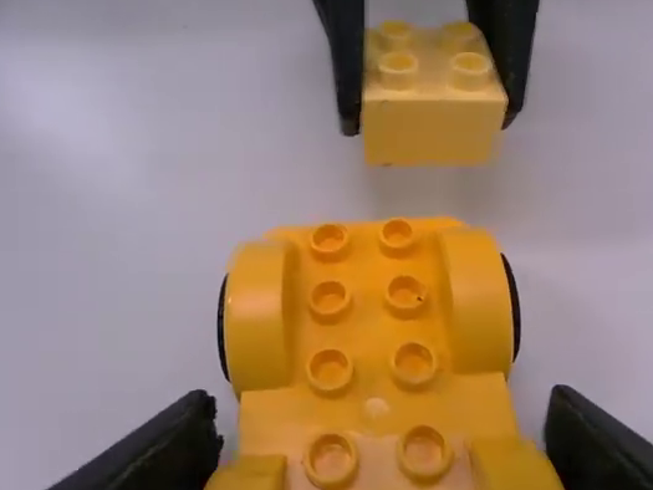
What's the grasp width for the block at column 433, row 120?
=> 0.032 m
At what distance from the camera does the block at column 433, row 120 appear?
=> 0.110 m
